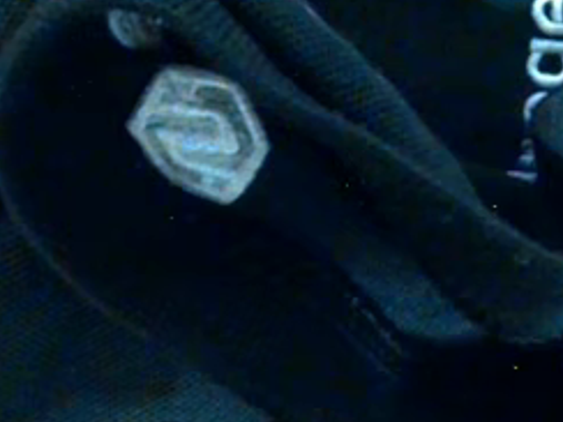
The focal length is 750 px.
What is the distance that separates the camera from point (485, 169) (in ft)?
0.399

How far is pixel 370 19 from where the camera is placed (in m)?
0.119

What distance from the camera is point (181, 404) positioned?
0.348ft

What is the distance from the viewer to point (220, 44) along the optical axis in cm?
8.3

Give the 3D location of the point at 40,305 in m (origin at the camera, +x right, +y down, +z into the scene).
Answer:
(-0.032, 0.013, 0.099)

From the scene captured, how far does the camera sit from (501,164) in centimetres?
12.4

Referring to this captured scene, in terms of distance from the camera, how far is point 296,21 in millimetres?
85

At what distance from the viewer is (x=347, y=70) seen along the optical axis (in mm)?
87

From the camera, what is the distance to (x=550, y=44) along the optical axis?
0.125m

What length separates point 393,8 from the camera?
0.392 feet
